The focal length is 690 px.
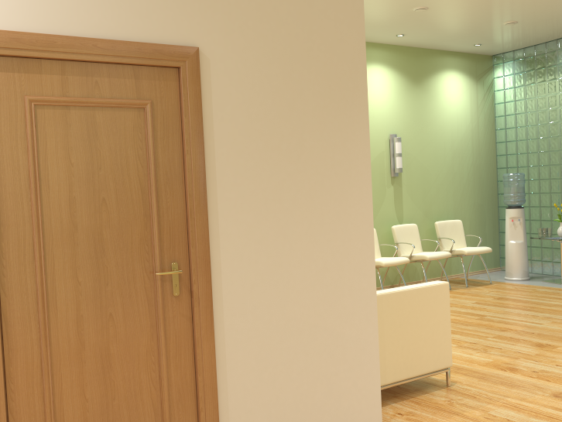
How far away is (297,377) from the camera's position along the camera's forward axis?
3.53 m

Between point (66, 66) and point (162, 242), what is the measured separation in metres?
0.86

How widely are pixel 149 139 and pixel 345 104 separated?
1.15 metres

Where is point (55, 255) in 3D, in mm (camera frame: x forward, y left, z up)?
(2868, 931, -183)

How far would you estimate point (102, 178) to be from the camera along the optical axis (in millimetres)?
2978

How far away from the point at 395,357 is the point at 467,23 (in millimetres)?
5264

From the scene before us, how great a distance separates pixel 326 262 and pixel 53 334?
143 centimetres

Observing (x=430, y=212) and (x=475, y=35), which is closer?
(x=475, y=35)

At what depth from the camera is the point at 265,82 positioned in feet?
11.2

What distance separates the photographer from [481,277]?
32.9ft

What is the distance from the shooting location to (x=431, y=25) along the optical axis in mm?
8379

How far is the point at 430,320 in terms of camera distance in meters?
4.66

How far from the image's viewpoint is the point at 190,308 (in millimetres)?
3205

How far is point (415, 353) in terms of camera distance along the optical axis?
15.0ft

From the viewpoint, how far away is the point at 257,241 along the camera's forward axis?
3.40 m

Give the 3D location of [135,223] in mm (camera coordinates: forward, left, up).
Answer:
(3060, 641, -55)

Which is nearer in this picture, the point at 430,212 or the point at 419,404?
the point at 419,404

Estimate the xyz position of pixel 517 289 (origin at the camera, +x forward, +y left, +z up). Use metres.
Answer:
(8.80, -3.07, -1.01)

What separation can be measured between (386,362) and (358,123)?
1638 mm

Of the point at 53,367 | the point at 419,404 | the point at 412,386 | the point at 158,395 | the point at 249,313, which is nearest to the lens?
the point at 53,367

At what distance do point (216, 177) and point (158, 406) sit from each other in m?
1.08

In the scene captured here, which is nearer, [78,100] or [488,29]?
[78,100]

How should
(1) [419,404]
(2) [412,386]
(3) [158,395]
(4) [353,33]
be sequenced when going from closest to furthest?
(3) [158,395], (4) [353,33], (1) [419,404], (2) [412,386]
